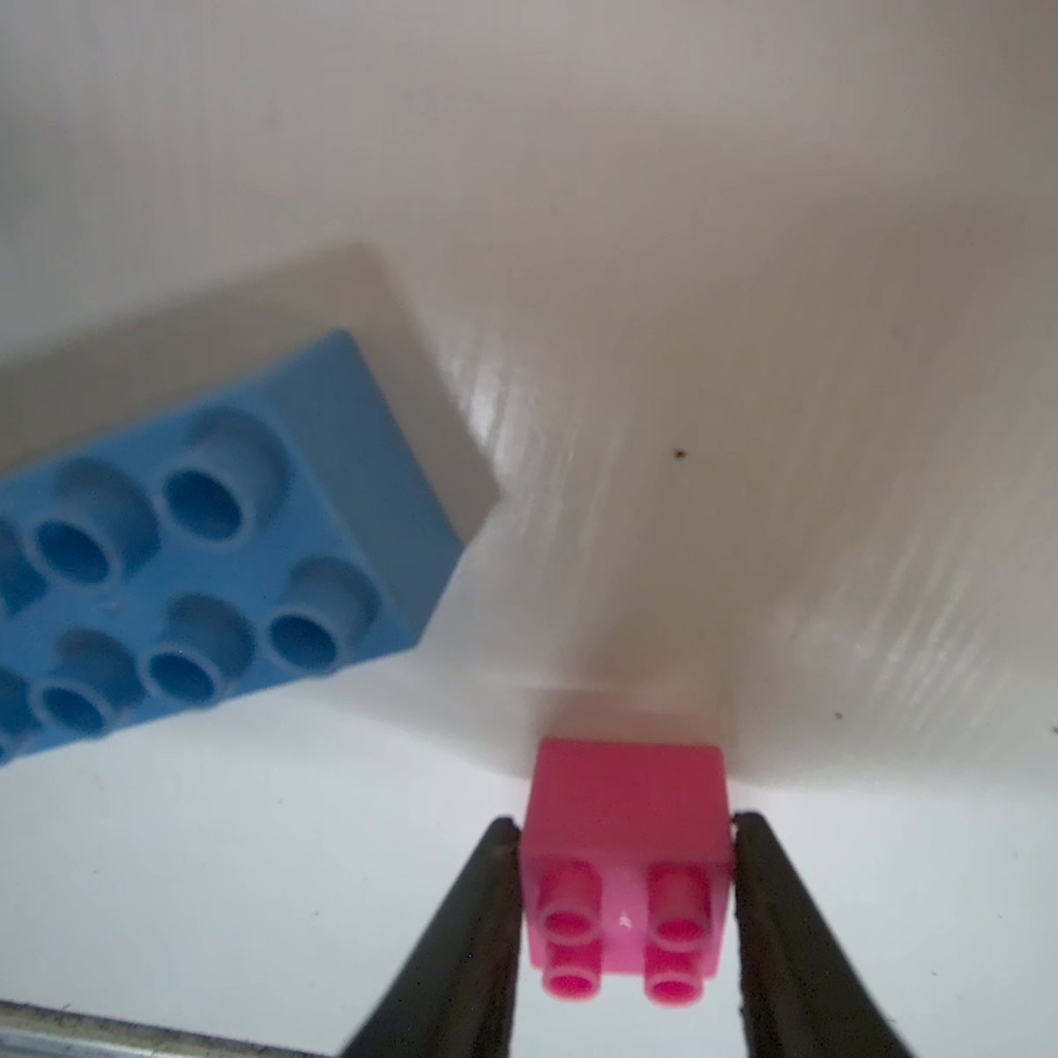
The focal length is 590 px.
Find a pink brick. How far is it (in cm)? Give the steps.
Position in the image: (630, 787)
Edges: (522, 867), (733, 878)
Apparent size = √((733 - 522)² + (878 - 867)²) = 211 px
Actual size ≈ 3.0 cm
Depth = focal length · actual size / apparent size = 590 · 3.0 / 211 = 8.4 cm
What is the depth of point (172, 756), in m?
0.11
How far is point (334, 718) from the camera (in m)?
0.10
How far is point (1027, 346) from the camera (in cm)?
7.2
